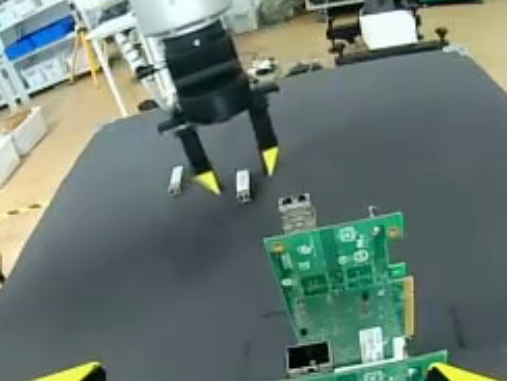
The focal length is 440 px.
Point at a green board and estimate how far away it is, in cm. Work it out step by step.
Pixel: (348, 298)
Endpoints: (285, 306), (411, 282)
Apparent size = √((411 - 285)² + (306 - 282)²) = 128 px
Physical size ≈ 6.8 cm
Depth = focal length · physical size / apparent size = 440 · 6.8 / 128 = 23.4 cm
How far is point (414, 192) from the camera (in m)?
0.43
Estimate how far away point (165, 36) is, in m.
0.38
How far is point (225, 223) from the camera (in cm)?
46.2
